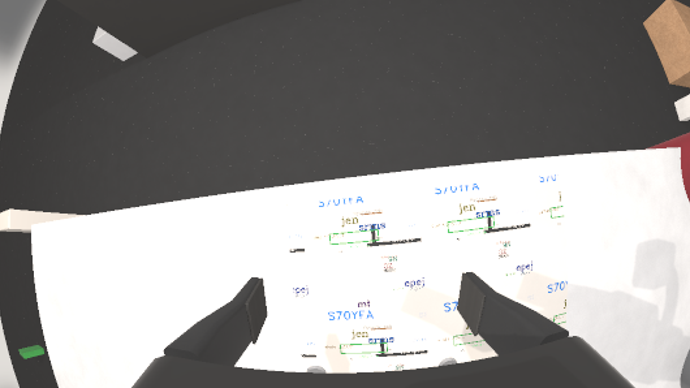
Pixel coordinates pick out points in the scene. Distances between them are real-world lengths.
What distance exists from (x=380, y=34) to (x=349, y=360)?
3.353 ft

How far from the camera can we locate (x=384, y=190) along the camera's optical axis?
0.664 feet

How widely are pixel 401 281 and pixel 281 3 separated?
3.970 ft

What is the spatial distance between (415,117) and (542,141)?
0.438 meters

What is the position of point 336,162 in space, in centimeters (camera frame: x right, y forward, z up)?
(-2.6, 90.8, 10.0)

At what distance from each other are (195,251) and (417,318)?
0.609 feet

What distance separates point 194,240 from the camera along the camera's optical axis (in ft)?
0.737

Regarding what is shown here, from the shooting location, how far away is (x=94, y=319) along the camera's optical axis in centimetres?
24.3

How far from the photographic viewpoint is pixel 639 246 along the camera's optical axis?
6.21 inches

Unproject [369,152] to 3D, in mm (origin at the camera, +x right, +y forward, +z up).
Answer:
(74, 894, 127)

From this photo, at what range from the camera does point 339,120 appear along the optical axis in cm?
92.2

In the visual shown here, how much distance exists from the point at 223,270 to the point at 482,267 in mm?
198

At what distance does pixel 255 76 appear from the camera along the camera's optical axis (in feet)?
3.276

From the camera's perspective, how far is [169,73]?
109.1 centimetres

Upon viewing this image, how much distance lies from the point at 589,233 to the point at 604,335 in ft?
0.307

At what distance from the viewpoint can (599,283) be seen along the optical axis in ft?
0.537

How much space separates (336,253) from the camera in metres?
0.203

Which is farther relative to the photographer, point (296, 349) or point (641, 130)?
point (641, 130)

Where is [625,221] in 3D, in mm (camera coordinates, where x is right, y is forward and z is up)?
(236, 164, -22)
